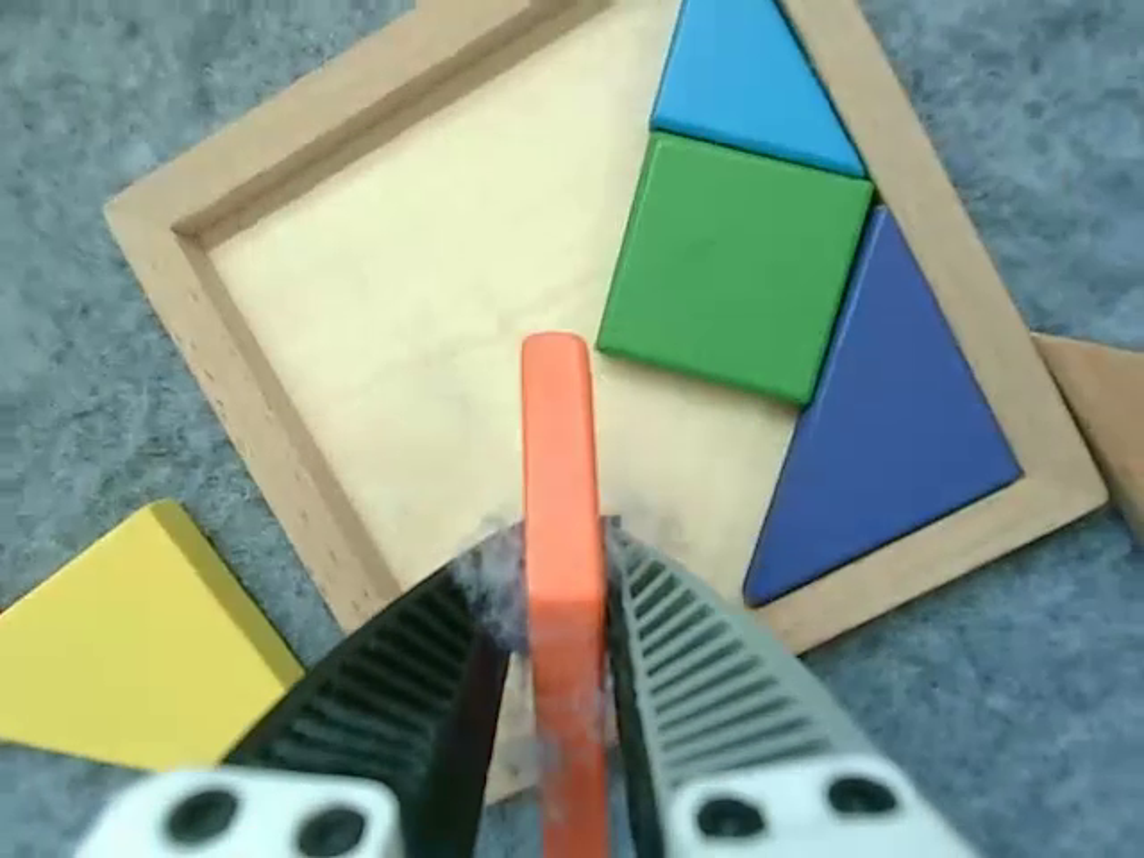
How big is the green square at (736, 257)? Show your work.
Physical span ~ 3.4 cm
Endpoints: (705, 378), (763, 157)
Span in pixels = sqrt((763 - 705)**2 + (378 - 157)**2) = 228 px
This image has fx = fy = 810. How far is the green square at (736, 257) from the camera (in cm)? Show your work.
Distance = focal length * physical span / span in pixels = 810 * 3.4 / 228 = 12.1 cm
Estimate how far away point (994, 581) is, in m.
0.13
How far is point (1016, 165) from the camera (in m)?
0.12
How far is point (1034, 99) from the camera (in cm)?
12.1
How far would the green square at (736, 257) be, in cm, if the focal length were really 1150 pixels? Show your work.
Distance = focal length * physical span / span in pixels = 1150 * 3.4 / 228 = 17.1 cm
